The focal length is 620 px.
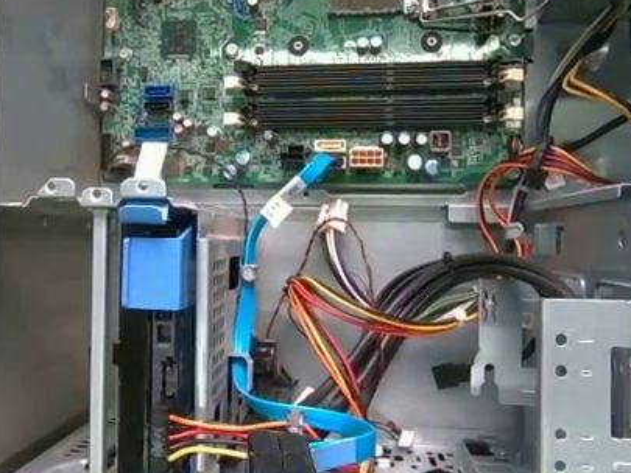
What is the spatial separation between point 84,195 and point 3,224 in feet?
0.220

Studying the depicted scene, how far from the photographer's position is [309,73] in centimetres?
34.8

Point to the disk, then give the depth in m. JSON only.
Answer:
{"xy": [156, 355], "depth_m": 0.222}

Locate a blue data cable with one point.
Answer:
(243, 321)

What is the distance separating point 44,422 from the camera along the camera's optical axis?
293 mm

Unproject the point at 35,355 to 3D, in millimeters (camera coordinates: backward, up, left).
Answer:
(-290, -59, 138)

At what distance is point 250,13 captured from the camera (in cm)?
35.5

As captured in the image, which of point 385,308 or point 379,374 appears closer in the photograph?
point 385,308

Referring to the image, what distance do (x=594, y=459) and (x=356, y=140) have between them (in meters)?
0.202

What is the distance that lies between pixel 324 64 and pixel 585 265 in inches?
6.79

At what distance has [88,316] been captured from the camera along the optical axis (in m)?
0.354

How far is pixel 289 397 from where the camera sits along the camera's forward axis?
363mm

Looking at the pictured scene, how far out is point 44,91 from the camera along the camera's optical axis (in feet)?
0.975

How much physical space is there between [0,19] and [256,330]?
0.214 metres

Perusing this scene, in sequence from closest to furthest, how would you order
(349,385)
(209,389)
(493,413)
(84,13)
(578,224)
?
(209,389)
(578,224)
(349,385)
(84,13)
(493,413)

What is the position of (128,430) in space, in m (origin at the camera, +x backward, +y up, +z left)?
(-0.221, -0.071, 0.069)

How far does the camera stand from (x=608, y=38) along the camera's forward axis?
35.3 cm

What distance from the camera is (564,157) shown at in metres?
0.312

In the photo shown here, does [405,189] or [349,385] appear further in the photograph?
[405,189]
